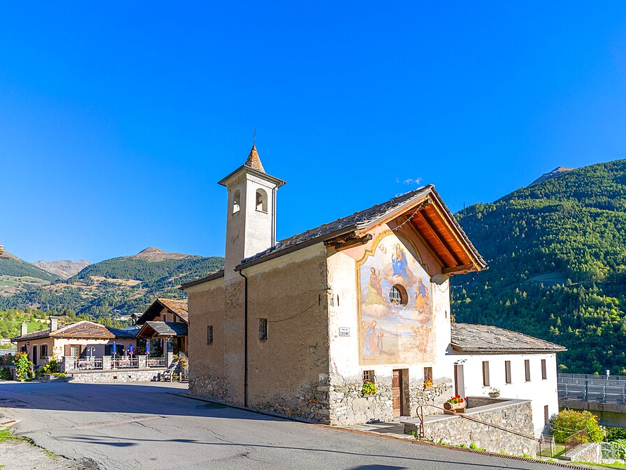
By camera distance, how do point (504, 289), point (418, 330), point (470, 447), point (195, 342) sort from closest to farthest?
point (470, 447) → point (418, 330) → point (195, 342) → point (504, 289)

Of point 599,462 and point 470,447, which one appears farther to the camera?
point 599,462

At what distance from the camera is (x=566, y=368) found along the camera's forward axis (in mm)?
48738

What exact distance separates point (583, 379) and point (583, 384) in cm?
39

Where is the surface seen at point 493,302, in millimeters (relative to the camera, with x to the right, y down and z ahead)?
(26124, 9776, 70884)

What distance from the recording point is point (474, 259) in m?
18.5

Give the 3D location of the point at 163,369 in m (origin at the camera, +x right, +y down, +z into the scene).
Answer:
(-11.25, 10.14, 36.56)

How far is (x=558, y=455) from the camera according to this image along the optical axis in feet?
62.7

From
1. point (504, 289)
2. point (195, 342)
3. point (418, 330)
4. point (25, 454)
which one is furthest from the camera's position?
point (504, 289)

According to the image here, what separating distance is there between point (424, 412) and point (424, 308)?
3.64m

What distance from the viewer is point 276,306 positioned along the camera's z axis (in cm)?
1679

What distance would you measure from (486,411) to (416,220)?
6.90m

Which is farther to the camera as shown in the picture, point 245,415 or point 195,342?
point 195,342

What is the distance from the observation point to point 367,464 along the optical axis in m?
9.70

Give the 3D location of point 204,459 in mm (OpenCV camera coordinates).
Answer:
(-2215, 4586, 9917)

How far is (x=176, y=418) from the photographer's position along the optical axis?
1533cm

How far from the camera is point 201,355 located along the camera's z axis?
22509 mm

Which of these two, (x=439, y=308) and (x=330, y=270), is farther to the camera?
(x=439, y=308)

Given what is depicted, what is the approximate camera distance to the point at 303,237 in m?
19.1

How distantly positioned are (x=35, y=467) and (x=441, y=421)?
1006 cm

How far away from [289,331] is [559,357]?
46360 mm

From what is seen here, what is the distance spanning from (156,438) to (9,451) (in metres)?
3.15

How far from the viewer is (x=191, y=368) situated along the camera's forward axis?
907 inches
